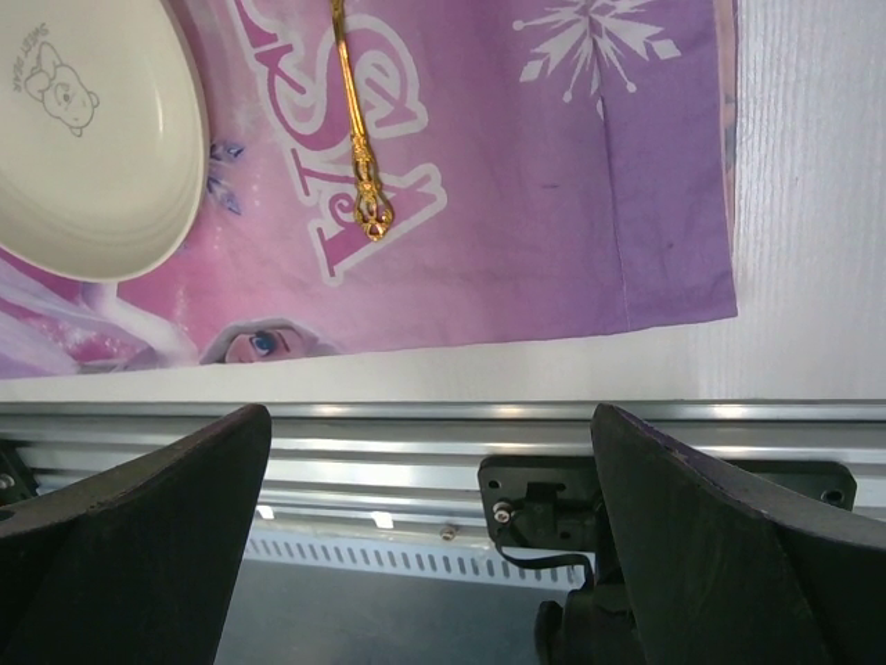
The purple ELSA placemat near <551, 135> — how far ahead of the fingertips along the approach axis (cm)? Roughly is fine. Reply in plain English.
The forward offset of the purple ELSA placemat near <551, 135> from the gripper's fingertips along the tool axis is 14 cm.
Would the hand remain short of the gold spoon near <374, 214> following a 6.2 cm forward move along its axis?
yes
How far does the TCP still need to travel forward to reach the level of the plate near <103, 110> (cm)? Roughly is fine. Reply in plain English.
In the pointing direction, the distance still to close between the jaws and the plate near <103, 110> is 19 cm.
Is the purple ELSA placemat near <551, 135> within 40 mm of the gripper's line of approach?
no
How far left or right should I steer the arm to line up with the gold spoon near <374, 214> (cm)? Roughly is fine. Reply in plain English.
Centering the tool tip on the gold spoon near <374, 214> calls for a sideways translation of 3 cm left.
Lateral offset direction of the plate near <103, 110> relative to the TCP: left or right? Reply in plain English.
Compared with the jaws, the plate near <103, 110> is off to the left.
